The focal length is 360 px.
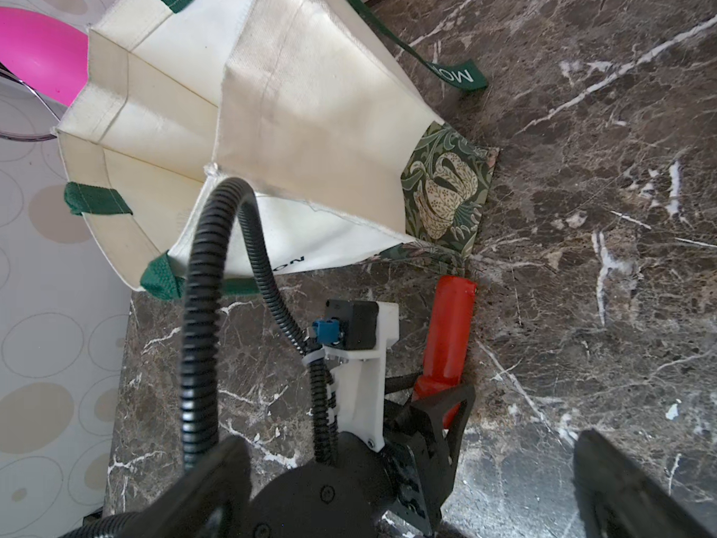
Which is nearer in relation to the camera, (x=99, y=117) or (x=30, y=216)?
(x=99, y=117)

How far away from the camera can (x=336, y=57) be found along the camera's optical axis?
209 millimetres

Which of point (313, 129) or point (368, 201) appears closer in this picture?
point (313, 129)

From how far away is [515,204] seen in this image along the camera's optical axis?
311 millimetres

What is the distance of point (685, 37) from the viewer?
0.783 feet

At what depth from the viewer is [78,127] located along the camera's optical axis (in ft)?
1.17

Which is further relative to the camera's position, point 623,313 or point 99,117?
point 99,117

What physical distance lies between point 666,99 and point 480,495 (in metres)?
0.34

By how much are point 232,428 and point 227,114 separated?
1.458 ft

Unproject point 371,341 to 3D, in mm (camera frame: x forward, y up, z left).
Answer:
(239, -44, -10)

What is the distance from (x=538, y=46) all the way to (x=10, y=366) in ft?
2.96

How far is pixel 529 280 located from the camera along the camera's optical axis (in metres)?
0.30

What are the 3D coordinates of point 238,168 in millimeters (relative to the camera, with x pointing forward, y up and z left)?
(188, 48, 59)

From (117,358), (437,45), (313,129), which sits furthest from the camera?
(117,358)

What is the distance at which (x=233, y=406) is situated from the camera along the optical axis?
1.739 feet

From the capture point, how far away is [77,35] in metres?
0.44

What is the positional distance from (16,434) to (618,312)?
90.2 cm

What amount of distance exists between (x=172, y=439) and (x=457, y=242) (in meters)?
0.54

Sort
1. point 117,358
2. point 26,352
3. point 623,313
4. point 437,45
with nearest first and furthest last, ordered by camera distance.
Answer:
point 623,313 → point 437,45 → point 26,352 → point 117,358

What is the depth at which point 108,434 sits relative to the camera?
2.580 ft

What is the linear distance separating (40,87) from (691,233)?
64.7 centimetres

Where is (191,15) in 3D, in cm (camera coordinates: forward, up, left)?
(34.5, 22.1, 15.2)

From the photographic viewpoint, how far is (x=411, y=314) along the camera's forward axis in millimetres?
368
